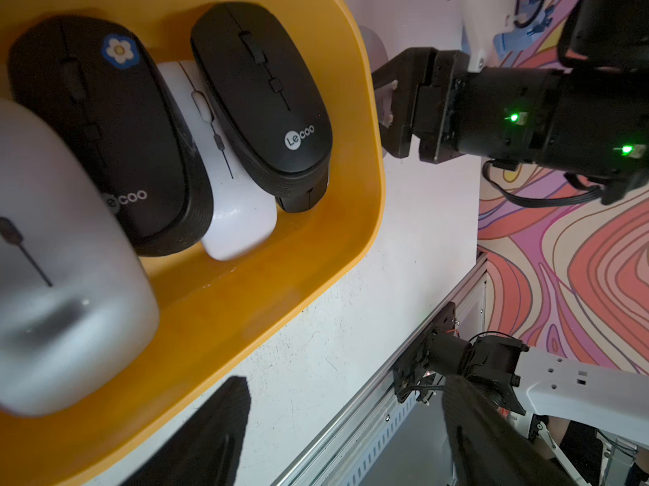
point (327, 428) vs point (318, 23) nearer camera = Point (318, 23).
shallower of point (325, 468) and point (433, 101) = Point (433, 101).
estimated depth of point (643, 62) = 11.9 cm.
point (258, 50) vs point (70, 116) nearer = Point (70, 116).
